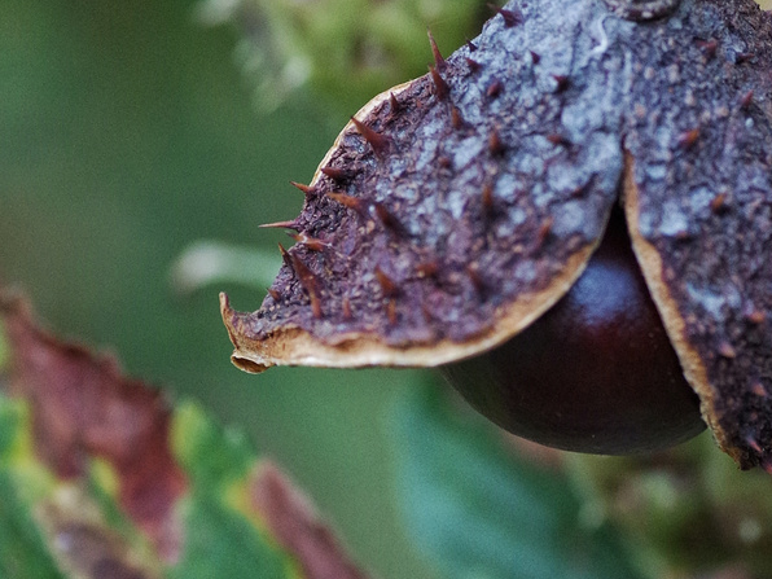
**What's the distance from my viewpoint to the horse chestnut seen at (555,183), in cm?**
21.9 cm

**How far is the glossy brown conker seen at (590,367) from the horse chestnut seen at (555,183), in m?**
0.017 m

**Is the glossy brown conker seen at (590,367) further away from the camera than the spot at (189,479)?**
no

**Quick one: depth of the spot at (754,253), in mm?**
221 mm

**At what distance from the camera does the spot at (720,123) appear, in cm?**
22.2 cm

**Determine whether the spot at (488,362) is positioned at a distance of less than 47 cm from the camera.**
yes

